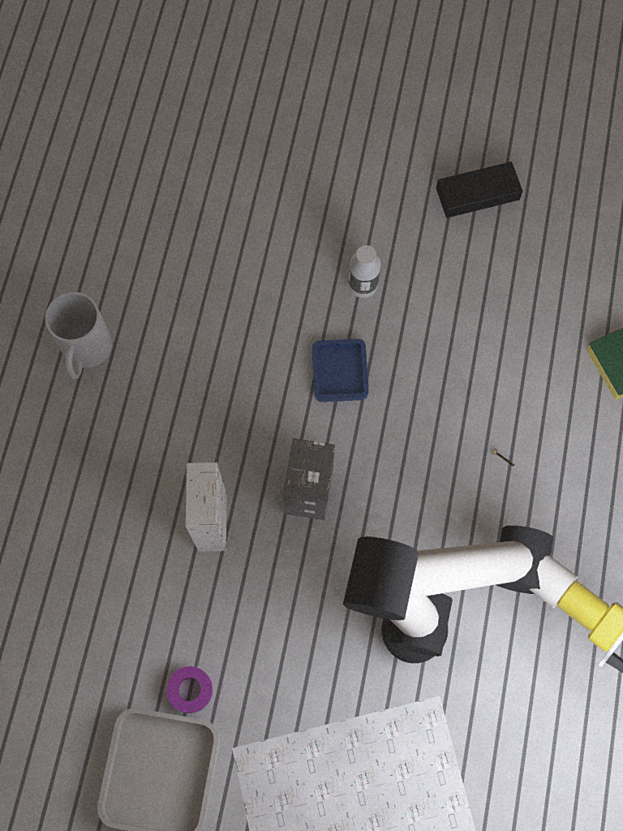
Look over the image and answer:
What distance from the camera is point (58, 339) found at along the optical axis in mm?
1551

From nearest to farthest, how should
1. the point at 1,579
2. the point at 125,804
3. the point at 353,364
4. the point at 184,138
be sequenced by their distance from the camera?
the point at 125,804 < the point at 1,579 < the point at 353,364 < the point at 184,138

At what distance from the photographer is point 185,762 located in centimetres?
147.4

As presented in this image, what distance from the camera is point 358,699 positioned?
1503mm

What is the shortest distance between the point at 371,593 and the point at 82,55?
1139 mm

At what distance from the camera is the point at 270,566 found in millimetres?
1560

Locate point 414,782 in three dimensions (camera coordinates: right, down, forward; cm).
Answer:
(14.1, 50.2, 147.0)

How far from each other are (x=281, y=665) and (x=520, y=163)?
2.931 ft

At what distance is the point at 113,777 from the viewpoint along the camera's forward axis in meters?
1.468

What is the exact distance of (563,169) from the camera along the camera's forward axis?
69.33 inches

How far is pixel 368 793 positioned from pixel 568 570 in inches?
16.03

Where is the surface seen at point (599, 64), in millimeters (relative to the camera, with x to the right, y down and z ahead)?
(489, -595, 1823)

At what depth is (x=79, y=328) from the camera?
1.668m

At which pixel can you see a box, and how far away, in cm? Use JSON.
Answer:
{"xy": [308, 479], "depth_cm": 147.3}

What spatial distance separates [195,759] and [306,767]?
0.498 ft

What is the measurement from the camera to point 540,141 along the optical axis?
177.7 cm

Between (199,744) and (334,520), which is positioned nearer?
(199,744)

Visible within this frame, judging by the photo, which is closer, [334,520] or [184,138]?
[334,520]
